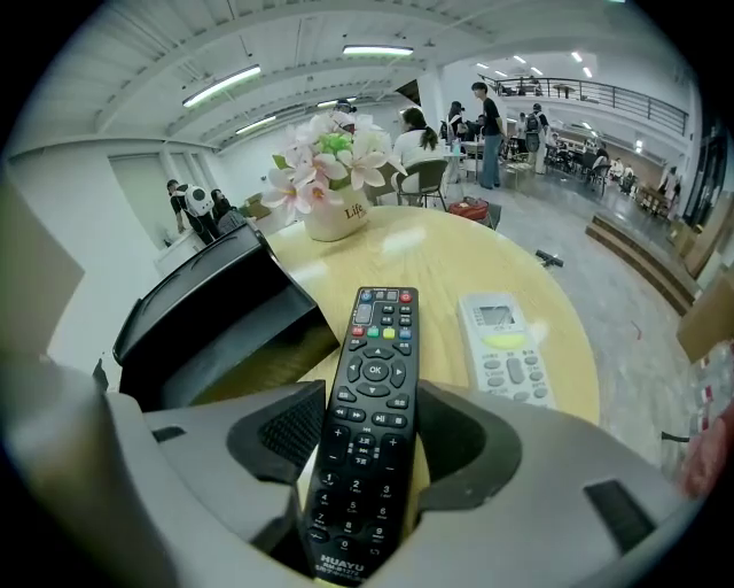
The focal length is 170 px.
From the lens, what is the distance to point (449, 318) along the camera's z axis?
143mm

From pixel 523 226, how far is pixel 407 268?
2.34m

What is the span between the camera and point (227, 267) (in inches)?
6.16

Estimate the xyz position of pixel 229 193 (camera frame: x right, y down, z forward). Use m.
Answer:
(-4.323, -3.184, 4.038)

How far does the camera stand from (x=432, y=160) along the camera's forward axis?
1.23 m

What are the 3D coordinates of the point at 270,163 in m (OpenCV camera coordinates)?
(-3.201, -4.269, 4.321)

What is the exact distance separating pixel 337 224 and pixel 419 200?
2.08m

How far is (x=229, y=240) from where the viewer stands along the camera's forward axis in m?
0.21

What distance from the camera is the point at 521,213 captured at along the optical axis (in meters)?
1.75

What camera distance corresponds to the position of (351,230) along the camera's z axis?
0.28m

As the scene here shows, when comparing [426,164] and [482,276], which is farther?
[426,164]

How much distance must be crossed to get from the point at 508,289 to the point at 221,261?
1.055 feet

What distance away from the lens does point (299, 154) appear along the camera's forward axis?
17.5cm

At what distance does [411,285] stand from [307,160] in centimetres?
19.5

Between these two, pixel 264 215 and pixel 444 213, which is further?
pixel 264 215

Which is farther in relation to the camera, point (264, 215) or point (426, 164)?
point (264, 215)

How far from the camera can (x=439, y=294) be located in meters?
0.16
